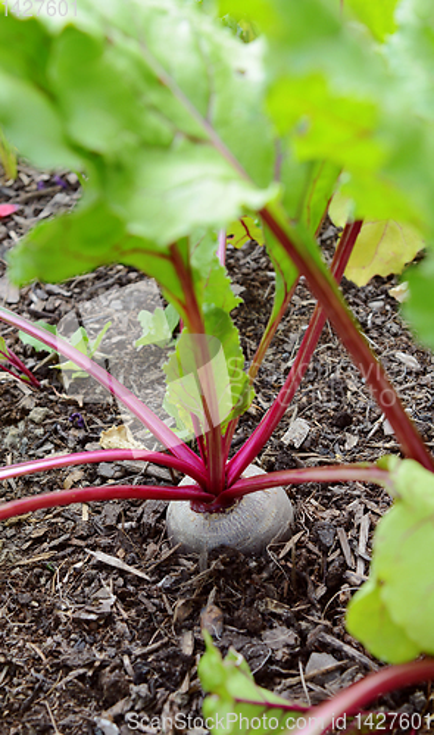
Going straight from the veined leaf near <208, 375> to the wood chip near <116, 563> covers 14cm.
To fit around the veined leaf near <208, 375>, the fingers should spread 4cm.
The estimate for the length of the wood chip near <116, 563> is 4cm.
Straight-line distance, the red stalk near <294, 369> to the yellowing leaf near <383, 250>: 10cm.
